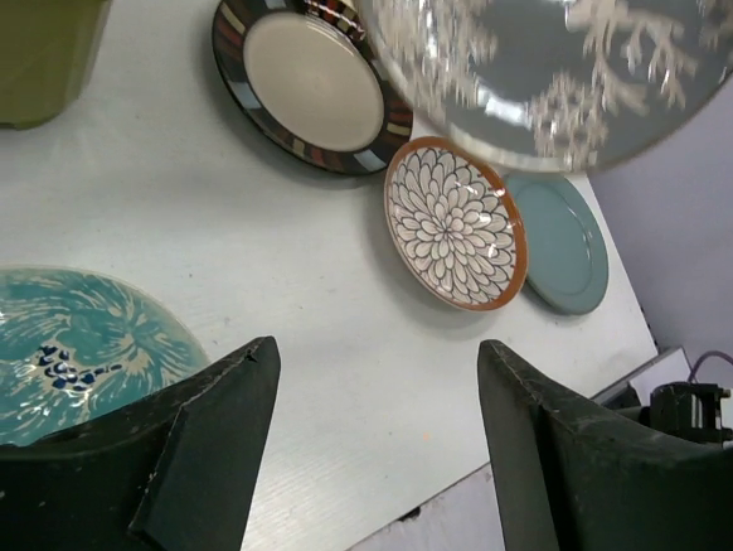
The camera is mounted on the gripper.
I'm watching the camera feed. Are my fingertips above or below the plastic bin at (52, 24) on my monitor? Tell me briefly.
In the 2D image, the fingertips are below the plastic bin at (52, 24).
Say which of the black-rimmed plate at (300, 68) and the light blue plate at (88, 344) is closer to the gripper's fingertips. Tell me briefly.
The light blue plate.
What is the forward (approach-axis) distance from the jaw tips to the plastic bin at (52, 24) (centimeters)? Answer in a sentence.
That'd be 19.6 cm.
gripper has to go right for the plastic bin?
nope
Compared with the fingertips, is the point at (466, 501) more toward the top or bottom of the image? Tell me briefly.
The point at (466, 501) is nearer the bottom of the image than the fingertips.
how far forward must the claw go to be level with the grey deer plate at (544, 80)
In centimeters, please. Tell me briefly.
15.2 cm forward.
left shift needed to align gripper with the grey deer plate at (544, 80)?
nope
